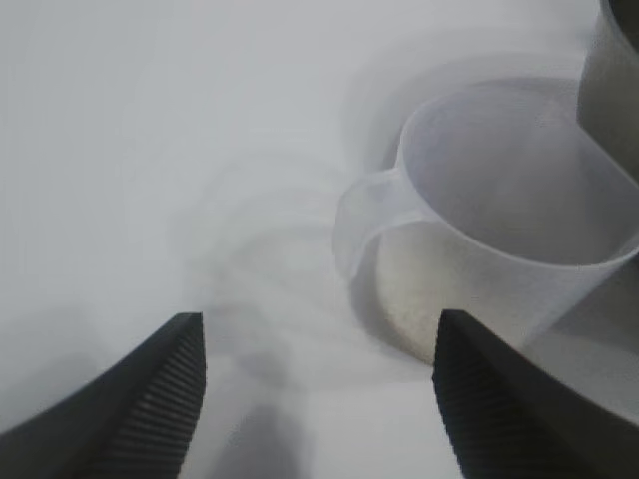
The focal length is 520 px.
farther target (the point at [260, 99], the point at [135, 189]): The point at [260, 99].
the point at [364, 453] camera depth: 15.7 cm.
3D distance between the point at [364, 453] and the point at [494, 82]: 21.9 cm.
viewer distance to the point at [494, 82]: 29.2 cm.
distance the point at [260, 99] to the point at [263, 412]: 16.1 cm.
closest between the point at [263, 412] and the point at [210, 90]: The point at [263, 412].
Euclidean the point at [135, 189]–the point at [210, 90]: 7.3 cm.
